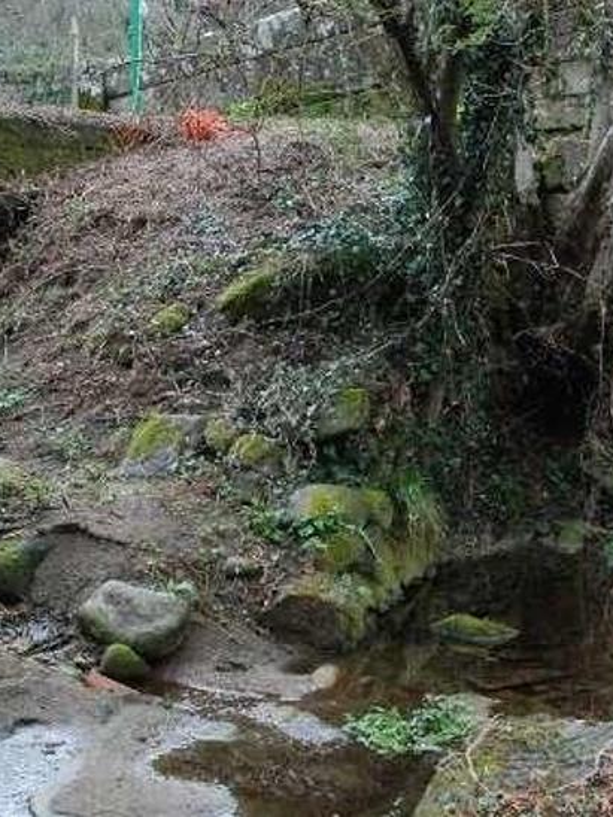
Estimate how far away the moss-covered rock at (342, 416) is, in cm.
764.8
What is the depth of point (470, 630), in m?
6.566
